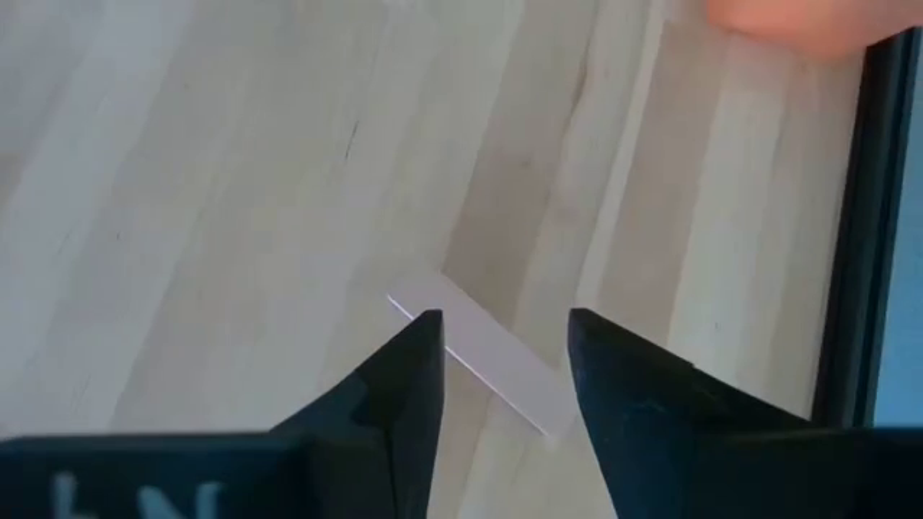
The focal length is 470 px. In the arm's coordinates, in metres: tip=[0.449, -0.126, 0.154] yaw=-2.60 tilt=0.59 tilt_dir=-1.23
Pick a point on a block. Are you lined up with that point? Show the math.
Block: at (476, 359)
Going straight down, the gripper lands at: (443, 350)
Gap right in the picture ≈ 0.020 m
Gap up in the picture ≈ -0.005 m
Picture right, in the arm's axes = (cos(yaw), sin(yaw)) = (cos(-2.60), sin(-2.60)) = (-0.857, -0.516)
Picture up, in the arm's axes = (-sin(yaw), cos(yaw)) = (0.516, -0.857)
Move = gap right * picture right + gap up * picture up = 0.020 * (-0.857, -0.516) + (-0.005) * (0.516, -0.857) = (-0.020, -0.006) m
New position = tip + move = (0.449, -0.126) + (-0.020, -0.006) = (0.429, -0.132) m
Length of the move = sqrt((-0.020)^2 + (-0.006)^2) = 0.021 m
Lined up (within 0.02 m)? 0.021 >= 0.02, so no
